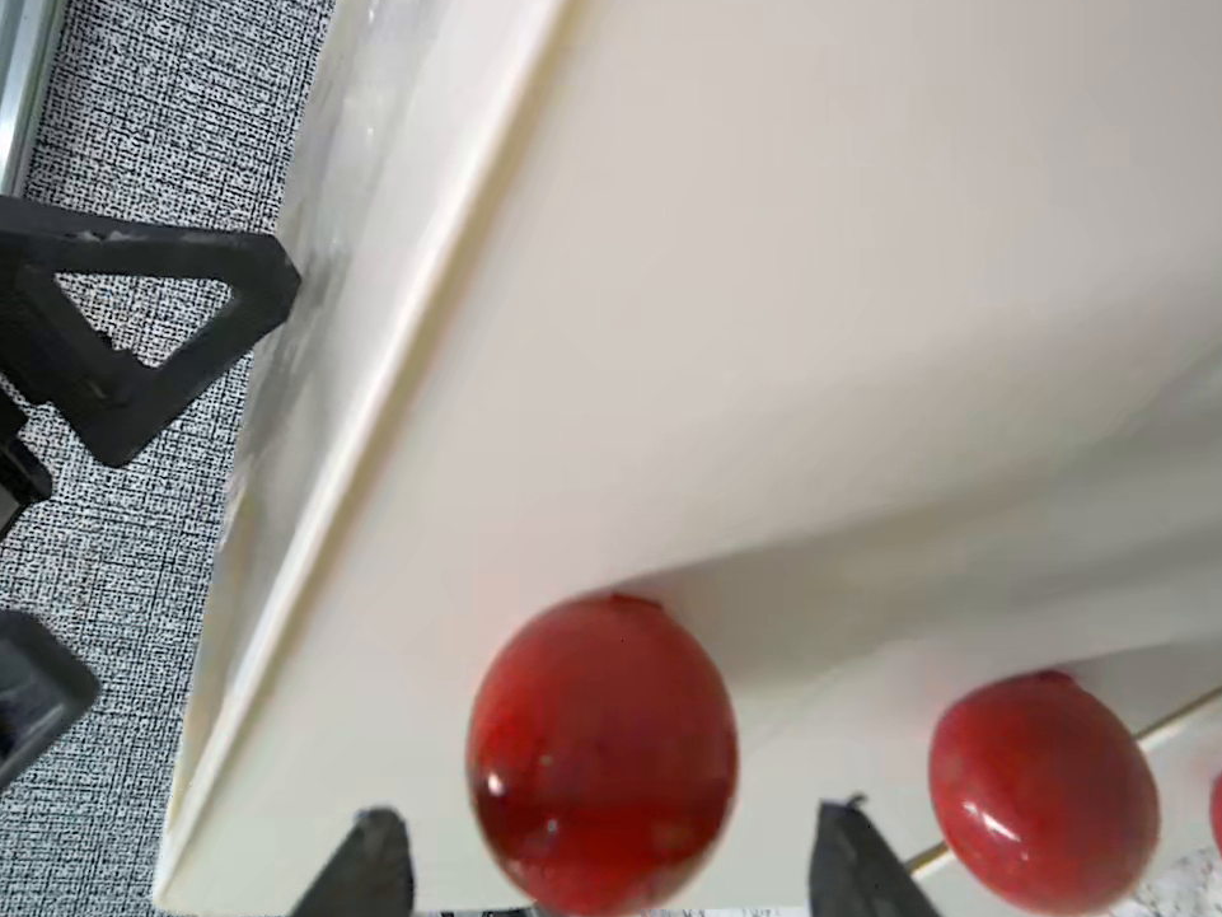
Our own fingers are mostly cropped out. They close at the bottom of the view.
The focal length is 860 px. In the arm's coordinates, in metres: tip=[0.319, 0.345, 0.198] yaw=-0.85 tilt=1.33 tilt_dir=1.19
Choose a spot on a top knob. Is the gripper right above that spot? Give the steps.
Top knob: at (604, 754)
Going straight down, the gripper lands at: (614, 865)
Error right in the image ~ 0.011 m
Error up in the image ~ 0.009 m
Image right, in the arm's axes = (cos(yaw), sin(yaw)) = (cos(-0.85), sin(-0.85)) = (0.660, -0.751)
Image up, in the arm's axes = (-sin(yaw), cos(yaw)) = (0.751, 0.660)
Move = error right * image right + error up * image up = 0.011 * (0.660, -0.751) + 0.009 * (0.751, 0.660) = (0.014, -0.002) m
Target = tip + move = (0.319, 0.345) + (0.014, -0.002) = (0.333, 0.343) m
Distance to move = sqrt(0.014**2 + (-0.002)**2) = 0.014 m
Lined up (within 0.02 m)? 0.014 < 0.02, so yes
